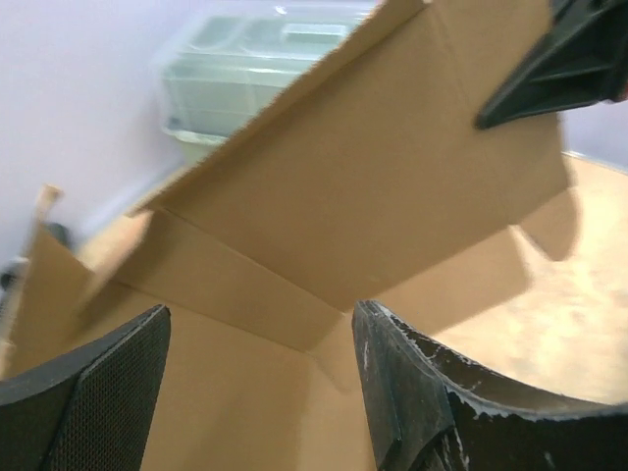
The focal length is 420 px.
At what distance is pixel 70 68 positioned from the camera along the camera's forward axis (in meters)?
0.538

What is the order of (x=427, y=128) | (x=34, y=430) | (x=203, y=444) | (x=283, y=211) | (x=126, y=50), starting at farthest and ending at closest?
(x=126, y=50), (x=203, y=444), (x=283, y=211), (x=427, y=128), (x=34, y=430)

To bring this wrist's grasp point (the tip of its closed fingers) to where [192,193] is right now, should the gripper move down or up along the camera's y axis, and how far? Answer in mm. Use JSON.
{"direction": "up", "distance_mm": 50}

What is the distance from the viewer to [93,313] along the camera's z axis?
9.01 inches

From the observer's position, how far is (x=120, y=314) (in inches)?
9.77

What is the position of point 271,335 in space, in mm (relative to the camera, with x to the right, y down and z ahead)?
(-41, 94, 394)

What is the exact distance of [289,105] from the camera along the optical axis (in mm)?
207

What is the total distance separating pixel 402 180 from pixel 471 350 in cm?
28.4

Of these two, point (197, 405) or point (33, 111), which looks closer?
point (197, 405)

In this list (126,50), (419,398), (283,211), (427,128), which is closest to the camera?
(419,398)

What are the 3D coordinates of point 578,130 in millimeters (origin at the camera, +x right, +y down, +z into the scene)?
(421, -167, 694)

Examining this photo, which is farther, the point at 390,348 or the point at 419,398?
the point at 390,348

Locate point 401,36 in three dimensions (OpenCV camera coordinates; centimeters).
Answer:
(4.2, -9.5, 20.4)

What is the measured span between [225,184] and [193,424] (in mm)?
178

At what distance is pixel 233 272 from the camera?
0.313 m

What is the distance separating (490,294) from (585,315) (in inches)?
7.41

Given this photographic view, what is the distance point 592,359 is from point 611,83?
0.330 m

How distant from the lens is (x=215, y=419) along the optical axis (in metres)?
0.318

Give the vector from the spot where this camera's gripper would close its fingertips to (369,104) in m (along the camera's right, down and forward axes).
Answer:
(0.046, -0.096, 0.081)

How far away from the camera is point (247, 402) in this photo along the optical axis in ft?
1.170

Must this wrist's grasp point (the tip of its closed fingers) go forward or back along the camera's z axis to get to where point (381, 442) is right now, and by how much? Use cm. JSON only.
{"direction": "back", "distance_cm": 2.2}

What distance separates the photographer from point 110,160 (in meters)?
0.639

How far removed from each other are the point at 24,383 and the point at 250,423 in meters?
0.306

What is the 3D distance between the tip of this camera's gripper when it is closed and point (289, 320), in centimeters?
25.4

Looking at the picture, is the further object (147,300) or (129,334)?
(147,300)

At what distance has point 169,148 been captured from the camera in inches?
28.30

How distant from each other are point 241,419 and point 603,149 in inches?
26.96
